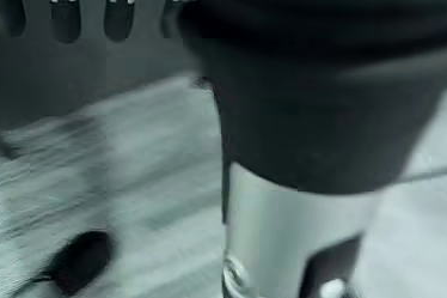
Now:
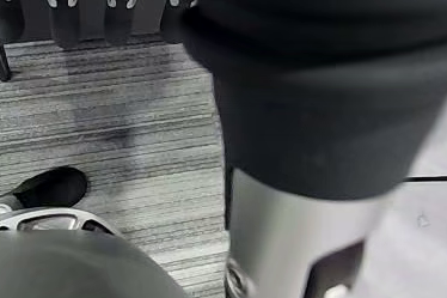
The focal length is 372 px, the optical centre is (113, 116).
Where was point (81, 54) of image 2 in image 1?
[78, 116]
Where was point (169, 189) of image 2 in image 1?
[195, 230]
